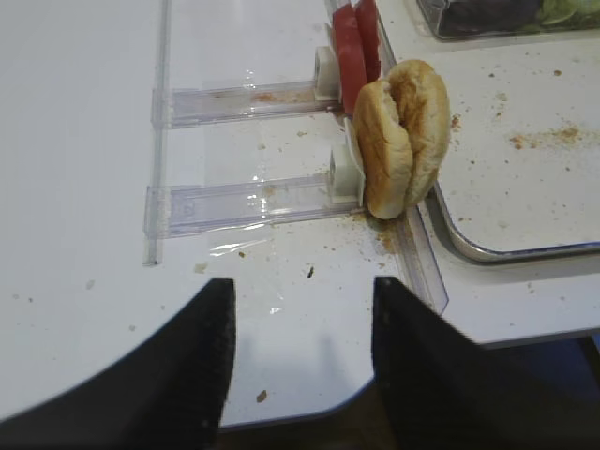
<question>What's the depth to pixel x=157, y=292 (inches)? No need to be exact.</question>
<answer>12in</answer>
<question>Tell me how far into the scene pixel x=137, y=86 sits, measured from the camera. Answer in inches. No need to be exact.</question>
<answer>16in</answer>
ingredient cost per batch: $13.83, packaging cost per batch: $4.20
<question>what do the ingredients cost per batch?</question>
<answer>the ingredients cost $13.83 per batch.</answer>
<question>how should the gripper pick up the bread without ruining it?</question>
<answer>close on it gently from the sides, since it's soft and squashes easily.</answer>
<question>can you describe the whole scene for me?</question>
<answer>a white work surface with crumbs scattered on it holds a clear plastic frame with white holders, where a bun and something red are standing up. to the right is a metal-rimmed tray with more crumbs and a dark container with something green in it at the top. two blurry black gripper fingers reach in from the bottom.</answer>
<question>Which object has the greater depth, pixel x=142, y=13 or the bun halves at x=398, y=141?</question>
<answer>pixel x=142, y=13</answer>
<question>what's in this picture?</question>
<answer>a bun and some red pieces held upright on a clear plastic rack on a white table, with a metal tray beside it and two dark gripper fingers in front.</answer>
